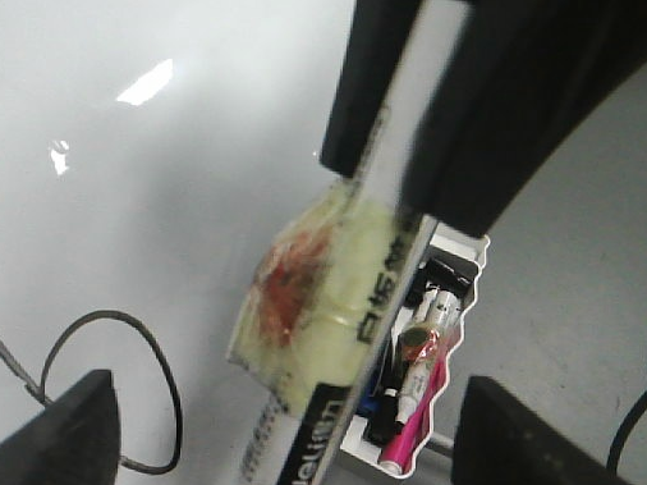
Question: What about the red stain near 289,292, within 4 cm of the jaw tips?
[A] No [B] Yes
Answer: B

